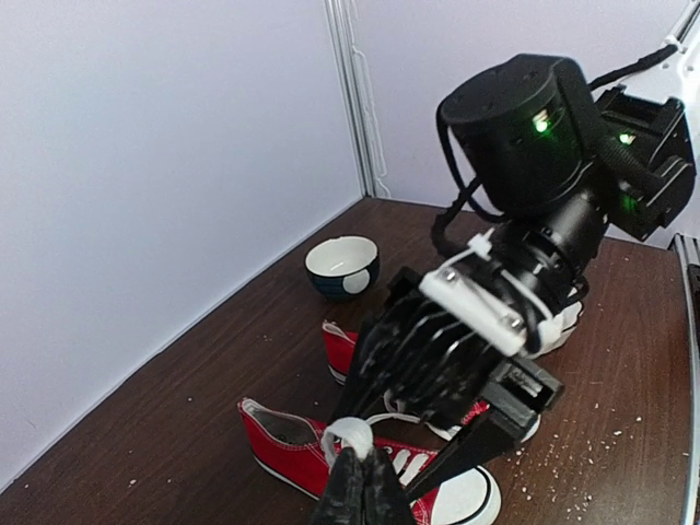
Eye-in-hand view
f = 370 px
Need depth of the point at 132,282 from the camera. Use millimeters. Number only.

499

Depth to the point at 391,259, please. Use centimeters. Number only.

63.5

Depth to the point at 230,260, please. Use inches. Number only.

25.4

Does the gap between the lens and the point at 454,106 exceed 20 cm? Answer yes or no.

No

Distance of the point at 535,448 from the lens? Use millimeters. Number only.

307

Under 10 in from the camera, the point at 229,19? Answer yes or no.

No

